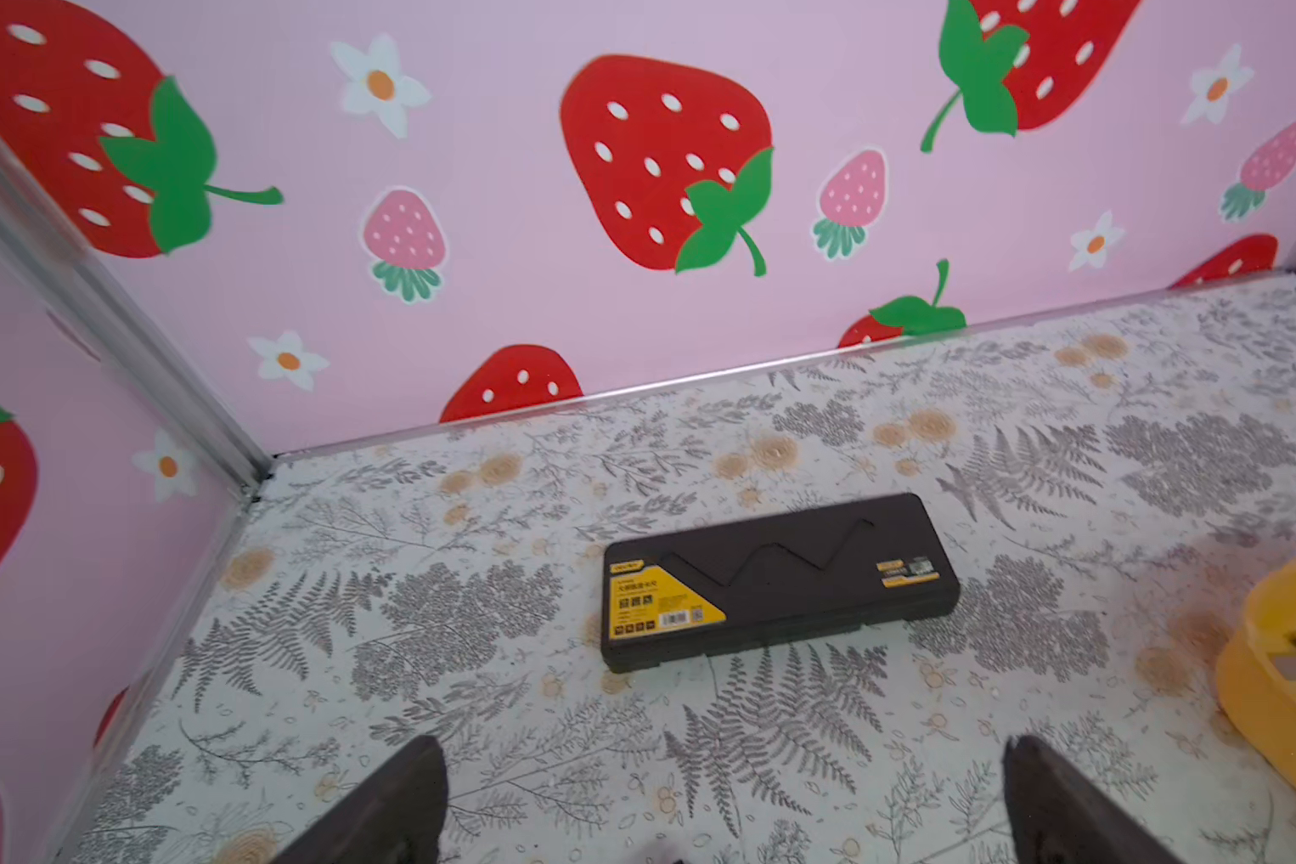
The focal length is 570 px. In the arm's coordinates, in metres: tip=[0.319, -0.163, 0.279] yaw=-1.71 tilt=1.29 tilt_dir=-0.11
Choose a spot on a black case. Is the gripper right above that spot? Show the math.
Black case: pixel (834, 569)
Where the gripper would land: below the picture
Error right in the picture ≈ 0.056 m
Error up in the picture ≈ 0.204 m
Picture right, in the arm's axes = (cos(yaw), sin(yaw)) = (cos(-1.71), sin(-1.71)) = (-0.139, -0.990)
Picture up, in the arm's axes = (-sin(yaw), cos(yaw)) = (0.990, -0.139)
Move = error right * picture right + error up * picture up = 0.056 * (-0.139, -0.990) + 0.204 * (0.990, -0.139) = (0.194, -0.084) m
Goal = tip + move = (0.319, -0.163) + (0.194, -0.084) = (0.513, -0.247) m
Distance to move = sqrt(0.194^2 + (-0.084)^2) = 0.211 m
Lined up (within 0.02 m)? 0.211 >= 0.02, so no
